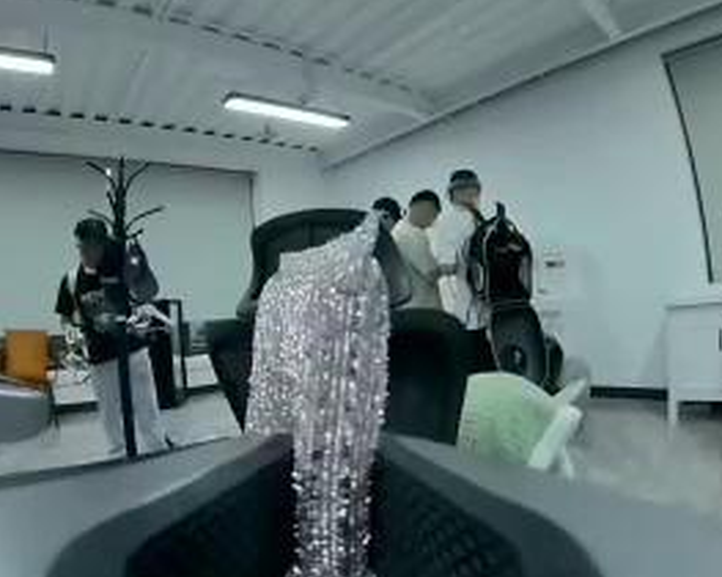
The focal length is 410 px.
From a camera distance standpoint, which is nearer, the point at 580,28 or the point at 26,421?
the point at 26,421

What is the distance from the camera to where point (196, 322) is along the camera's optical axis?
4.160m

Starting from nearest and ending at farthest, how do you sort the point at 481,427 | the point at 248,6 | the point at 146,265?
the point at 481,427
the point at 146,265
the point at 248,6

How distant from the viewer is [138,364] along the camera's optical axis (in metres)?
2.255

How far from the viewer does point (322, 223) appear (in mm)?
712

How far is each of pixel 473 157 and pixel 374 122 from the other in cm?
125.1

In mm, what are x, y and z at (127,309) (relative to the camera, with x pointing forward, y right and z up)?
(1672, -1017, -110)

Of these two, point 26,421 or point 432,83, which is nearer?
point 26,421

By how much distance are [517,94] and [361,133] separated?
1.817 metres

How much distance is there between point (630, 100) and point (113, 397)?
4.145 meters

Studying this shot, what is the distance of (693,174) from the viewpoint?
2.460 meters

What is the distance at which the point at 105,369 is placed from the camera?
219.2 cm

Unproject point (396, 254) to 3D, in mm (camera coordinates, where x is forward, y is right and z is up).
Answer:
(719, 62, 59)

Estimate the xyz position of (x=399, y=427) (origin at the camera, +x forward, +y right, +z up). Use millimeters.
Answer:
(752, 71, -255)

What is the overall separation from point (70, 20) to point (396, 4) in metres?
2.075

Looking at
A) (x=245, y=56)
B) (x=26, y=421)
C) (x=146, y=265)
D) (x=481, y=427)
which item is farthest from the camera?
(x=245, y=56)

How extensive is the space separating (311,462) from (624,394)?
3.487 m

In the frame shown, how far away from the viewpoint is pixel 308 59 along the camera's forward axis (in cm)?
291.8

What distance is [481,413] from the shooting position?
2.944 feet

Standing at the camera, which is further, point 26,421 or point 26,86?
point 26,86

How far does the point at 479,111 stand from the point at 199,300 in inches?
133.69

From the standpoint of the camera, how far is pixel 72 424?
2982mm

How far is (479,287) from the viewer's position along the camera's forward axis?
6.951ft
